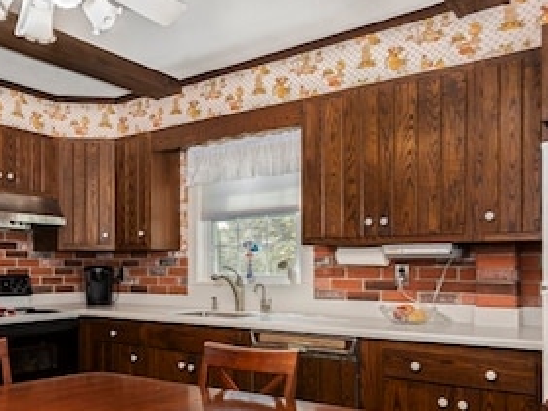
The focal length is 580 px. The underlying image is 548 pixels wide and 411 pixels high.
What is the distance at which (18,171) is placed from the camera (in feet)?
12.8

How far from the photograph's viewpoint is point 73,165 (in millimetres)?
4208

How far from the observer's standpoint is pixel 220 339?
3.14 metres

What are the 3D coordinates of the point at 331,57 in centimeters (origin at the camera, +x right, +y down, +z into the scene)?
(31, -86, 354)

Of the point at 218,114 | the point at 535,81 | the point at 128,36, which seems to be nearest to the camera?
the point at 535,81

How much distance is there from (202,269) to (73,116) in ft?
5.26

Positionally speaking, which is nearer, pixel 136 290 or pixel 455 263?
pixel 455 263

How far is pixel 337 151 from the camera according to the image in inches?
128

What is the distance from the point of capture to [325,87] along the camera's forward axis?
3.56 metres

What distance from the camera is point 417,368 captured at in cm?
260

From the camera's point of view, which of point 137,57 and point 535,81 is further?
point 137,57

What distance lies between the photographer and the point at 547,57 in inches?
96.6

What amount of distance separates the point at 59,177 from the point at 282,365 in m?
2.77

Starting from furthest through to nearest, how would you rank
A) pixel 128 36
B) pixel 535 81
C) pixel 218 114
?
pixel 218 114
pixel 128 36
pixel 535 81

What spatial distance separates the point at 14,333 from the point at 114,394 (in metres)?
1.66

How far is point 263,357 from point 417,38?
6.55ft

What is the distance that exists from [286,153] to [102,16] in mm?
1814

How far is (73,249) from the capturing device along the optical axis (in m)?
4.18

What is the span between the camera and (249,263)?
12.8 feet

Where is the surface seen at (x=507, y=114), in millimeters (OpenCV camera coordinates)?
(1005, -394, 2766)

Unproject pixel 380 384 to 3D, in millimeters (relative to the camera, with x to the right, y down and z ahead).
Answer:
(464, 812, 2685)

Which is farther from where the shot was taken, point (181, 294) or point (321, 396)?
point (181, 294)

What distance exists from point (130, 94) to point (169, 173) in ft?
2.42
